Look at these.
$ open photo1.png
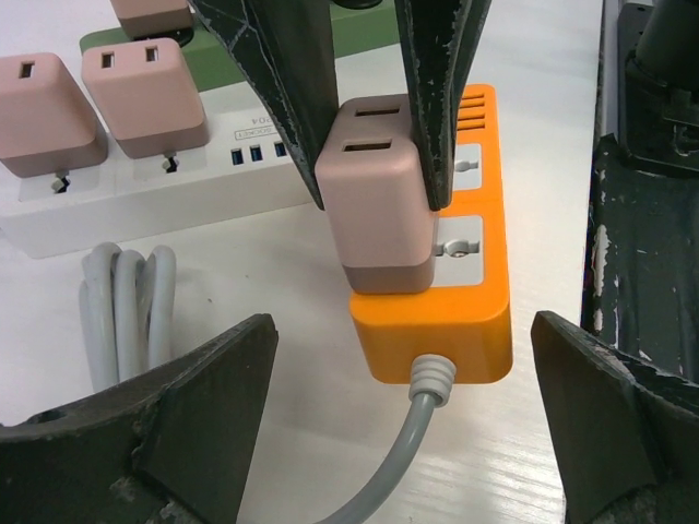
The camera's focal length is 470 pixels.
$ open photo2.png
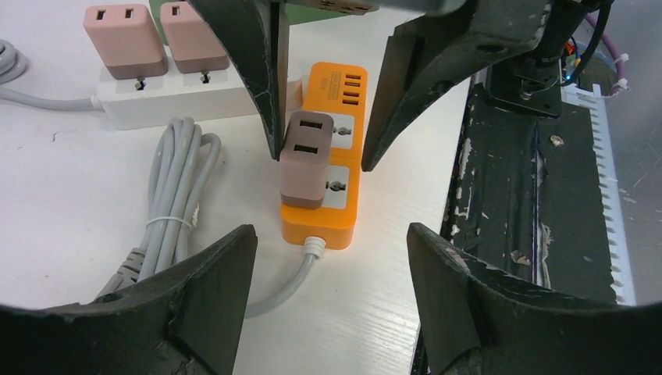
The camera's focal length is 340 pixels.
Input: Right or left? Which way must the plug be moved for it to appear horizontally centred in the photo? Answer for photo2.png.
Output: right
